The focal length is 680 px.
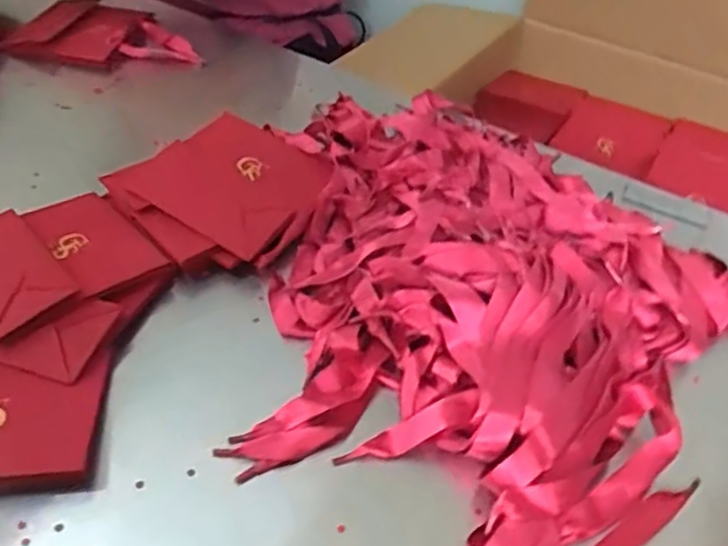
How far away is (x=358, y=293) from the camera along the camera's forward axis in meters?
0.55

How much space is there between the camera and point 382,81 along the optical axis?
108.4 centimetres

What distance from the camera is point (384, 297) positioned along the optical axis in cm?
54.1

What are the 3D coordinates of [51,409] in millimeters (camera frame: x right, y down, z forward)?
(-209, 91, 469)

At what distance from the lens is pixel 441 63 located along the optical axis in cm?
110.1

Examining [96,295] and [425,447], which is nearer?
[425,447]

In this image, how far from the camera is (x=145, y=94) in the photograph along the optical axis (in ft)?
2.75

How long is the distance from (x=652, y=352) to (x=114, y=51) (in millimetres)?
694

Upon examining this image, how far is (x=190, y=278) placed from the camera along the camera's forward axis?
58.9 cm

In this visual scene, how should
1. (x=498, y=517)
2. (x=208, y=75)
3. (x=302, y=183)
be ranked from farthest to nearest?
(x=208, y=75) > (x=302, y=183) > (x=498, y=517)

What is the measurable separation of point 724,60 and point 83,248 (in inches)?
40.36

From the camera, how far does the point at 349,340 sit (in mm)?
511

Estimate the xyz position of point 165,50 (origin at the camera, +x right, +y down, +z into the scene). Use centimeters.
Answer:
(-24.7, -27.8, 85.6)

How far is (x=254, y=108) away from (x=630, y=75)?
67.0 centimetres

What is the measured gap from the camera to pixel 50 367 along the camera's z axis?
49.5 cm

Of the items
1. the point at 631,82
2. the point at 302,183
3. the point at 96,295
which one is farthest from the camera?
the point at 631,82

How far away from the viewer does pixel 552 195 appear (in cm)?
64.3

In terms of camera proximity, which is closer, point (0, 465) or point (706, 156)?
point (0, 465)

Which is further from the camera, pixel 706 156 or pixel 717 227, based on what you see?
pixel 706 156

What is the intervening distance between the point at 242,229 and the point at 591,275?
0.30m

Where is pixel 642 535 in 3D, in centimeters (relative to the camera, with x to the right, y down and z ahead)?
(18.2, 17.1, 44.2)

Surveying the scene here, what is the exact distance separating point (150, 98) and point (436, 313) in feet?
1.71

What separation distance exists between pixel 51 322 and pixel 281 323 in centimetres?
16.9
